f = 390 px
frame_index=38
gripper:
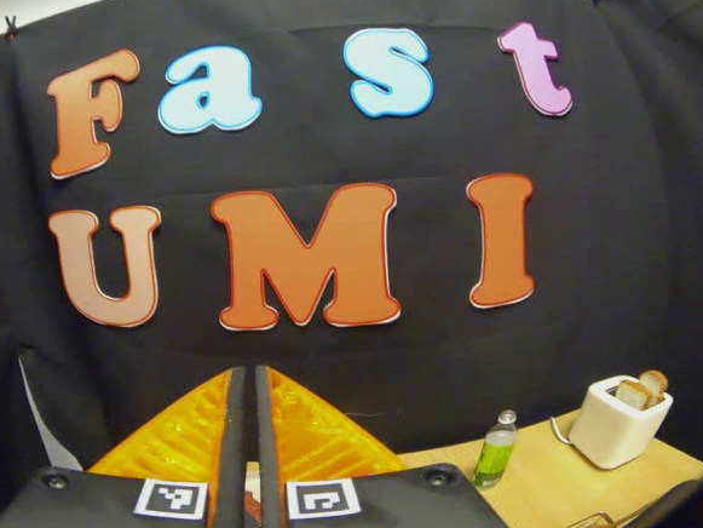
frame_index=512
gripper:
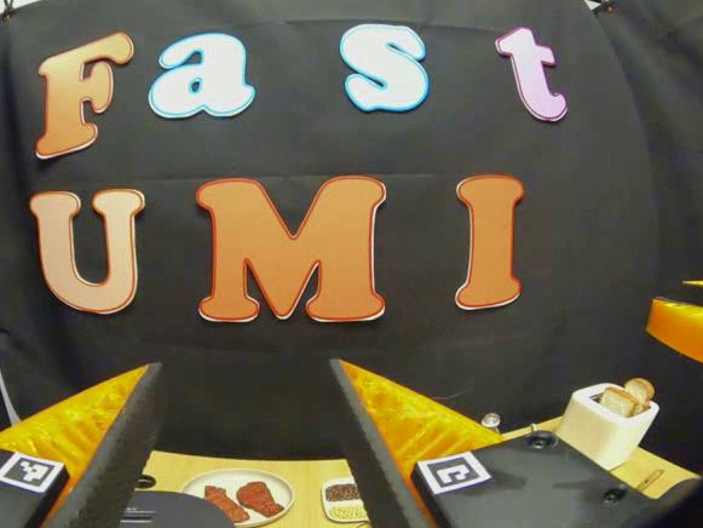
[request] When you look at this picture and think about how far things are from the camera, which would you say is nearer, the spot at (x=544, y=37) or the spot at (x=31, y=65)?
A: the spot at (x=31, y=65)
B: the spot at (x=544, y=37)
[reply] A
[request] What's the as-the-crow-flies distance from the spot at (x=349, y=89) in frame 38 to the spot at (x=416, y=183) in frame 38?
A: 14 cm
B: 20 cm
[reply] B
